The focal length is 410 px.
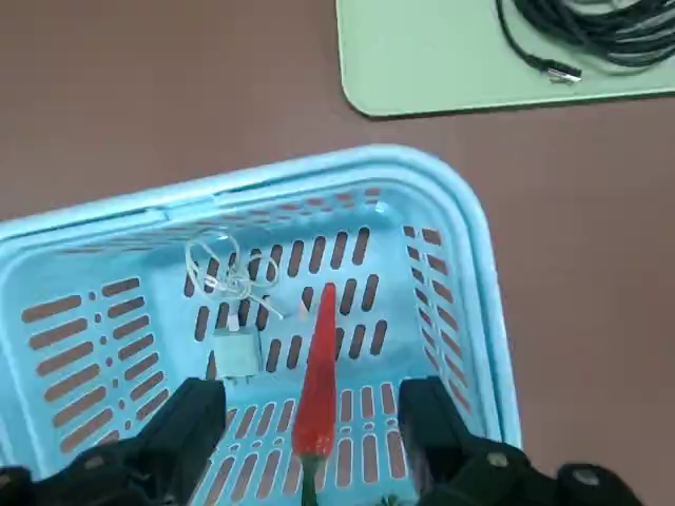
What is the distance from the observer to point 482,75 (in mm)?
374

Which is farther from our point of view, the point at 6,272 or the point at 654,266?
the point at 654,266

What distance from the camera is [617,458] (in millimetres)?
409

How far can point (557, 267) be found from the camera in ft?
1.281

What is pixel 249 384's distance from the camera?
1.382 feet

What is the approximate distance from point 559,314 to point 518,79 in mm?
227

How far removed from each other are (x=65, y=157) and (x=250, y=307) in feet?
0.783

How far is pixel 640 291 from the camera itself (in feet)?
1.275

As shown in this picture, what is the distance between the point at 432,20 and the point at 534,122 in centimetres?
13.3

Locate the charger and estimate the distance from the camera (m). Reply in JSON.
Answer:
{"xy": [237, 353], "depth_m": 0.394}

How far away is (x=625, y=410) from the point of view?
0.403m

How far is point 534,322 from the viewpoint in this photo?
39.8 centimetres

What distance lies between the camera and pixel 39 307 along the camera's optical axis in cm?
28.6

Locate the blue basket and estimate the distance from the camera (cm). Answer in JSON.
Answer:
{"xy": [464, 265], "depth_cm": 22.2}

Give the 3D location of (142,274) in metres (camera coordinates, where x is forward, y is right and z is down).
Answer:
(0.401, -0.195, 0.017)

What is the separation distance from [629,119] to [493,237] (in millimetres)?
162

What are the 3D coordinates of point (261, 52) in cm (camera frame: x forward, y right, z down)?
(38.4, -7.5, -19.4)

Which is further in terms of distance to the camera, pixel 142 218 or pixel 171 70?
pixel 171 70

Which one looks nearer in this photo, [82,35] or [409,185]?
[409,185]

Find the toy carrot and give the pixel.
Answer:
(317, 369)
